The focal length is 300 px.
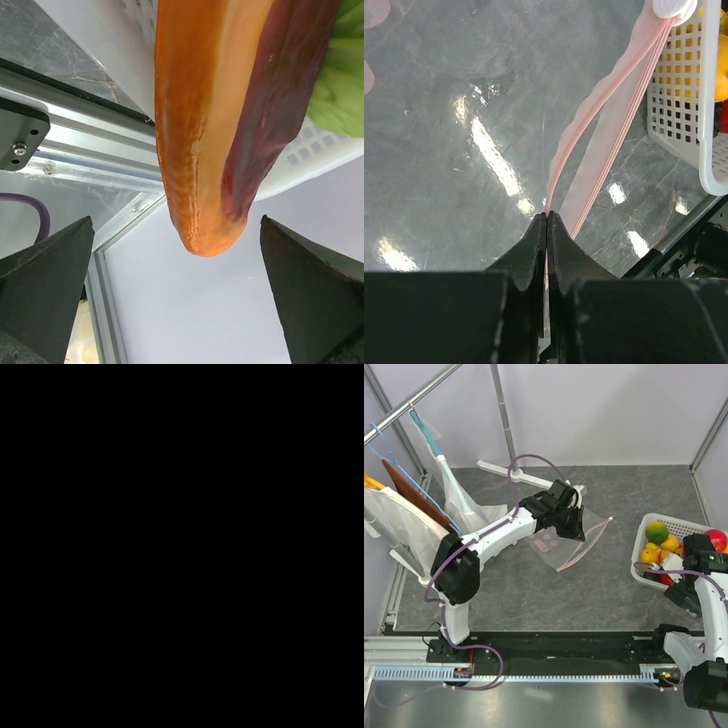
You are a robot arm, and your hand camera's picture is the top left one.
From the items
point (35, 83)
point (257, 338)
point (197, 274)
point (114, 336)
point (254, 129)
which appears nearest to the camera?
point (254, 129)

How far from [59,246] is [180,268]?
318mm

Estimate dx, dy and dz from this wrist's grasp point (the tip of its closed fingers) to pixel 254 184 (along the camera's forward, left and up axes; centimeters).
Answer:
(1.2, -4.3, 2.0)

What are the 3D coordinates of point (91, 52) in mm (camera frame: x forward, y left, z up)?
(88, 27, 39)

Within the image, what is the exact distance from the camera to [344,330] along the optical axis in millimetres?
74

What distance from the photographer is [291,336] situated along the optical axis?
10.8cm

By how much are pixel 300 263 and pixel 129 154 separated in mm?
242

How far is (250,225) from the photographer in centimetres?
34.0

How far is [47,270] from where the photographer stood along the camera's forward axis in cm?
9.7

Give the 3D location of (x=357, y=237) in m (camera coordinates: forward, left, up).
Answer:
(0.267, -0.159, -0.050)

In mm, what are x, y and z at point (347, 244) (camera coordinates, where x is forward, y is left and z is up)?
(272, -152, -58)

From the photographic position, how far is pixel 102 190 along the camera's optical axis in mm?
352

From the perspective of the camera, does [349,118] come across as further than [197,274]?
No

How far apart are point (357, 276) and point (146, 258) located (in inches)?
16.05

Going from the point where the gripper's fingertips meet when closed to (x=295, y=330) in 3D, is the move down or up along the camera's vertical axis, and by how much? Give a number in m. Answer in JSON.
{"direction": "down", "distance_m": 0.032}

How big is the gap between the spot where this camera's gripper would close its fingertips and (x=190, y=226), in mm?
10

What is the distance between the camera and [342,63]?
12.3 cm

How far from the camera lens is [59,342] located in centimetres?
10.7

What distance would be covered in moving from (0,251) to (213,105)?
1.370 ft

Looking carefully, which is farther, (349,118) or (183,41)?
(349,118)

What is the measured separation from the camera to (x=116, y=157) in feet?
1.02

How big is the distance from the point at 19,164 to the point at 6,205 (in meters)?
0.08

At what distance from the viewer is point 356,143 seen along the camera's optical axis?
0.23 meters

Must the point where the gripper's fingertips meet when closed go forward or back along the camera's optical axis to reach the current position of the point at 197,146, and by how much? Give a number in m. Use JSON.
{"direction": "back", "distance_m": 0.050}

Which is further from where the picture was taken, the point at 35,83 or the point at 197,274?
the point at 197,274

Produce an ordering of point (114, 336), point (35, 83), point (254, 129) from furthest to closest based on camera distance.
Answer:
point (114, 336), point (35, 83), point (254, 129)
